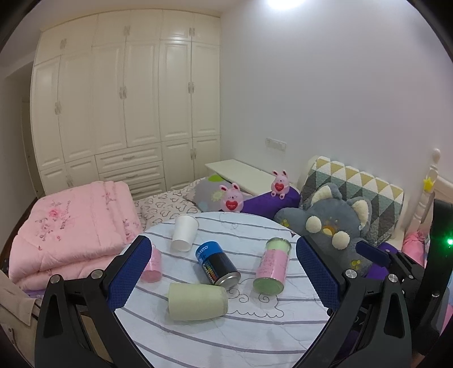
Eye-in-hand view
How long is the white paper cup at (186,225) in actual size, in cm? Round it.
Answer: About 10 centimeters.
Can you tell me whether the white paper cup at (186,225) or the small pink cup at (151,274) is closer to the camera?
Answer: The small pink cup.
